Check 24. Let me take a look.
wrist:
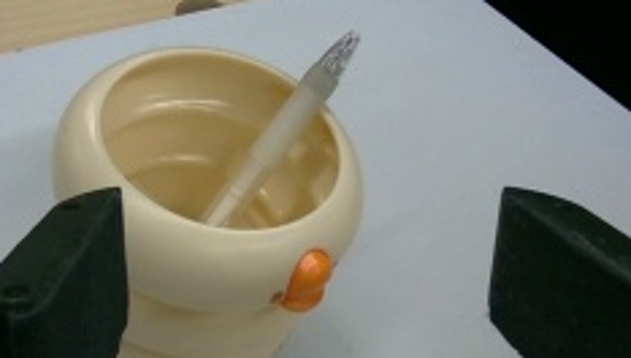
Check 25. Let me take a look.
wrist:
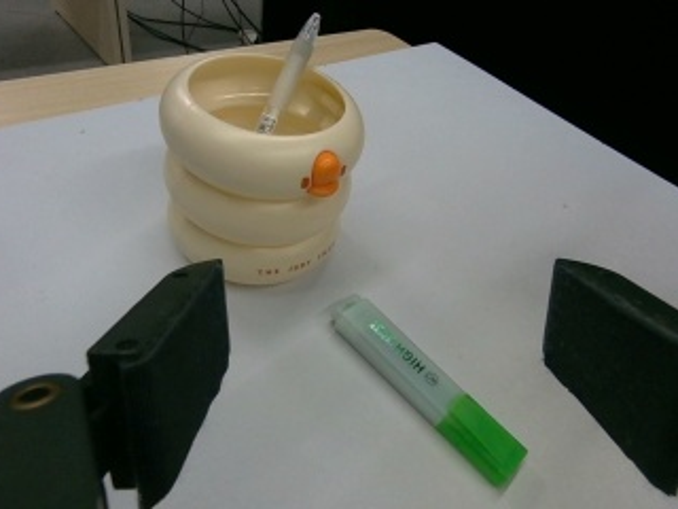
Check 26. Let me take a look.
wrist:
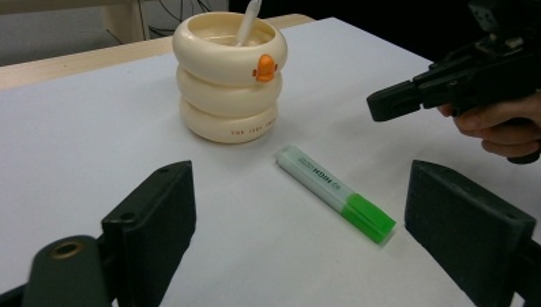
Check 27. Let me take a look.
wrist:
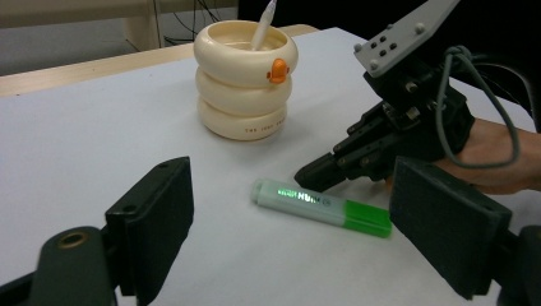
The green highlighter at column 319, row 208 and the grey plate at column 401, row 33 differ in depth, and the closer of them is the grey plate.
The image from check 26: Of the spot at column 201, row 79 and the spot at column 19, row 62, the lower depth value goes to the spot at column 201, row 79.
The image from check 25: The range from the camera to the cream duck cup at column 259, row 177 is 0.21 meters.
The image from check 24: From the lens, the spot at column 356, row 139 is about 0.36 meters away.
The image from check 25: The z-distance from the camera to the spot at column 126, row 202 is 0.30 meters.
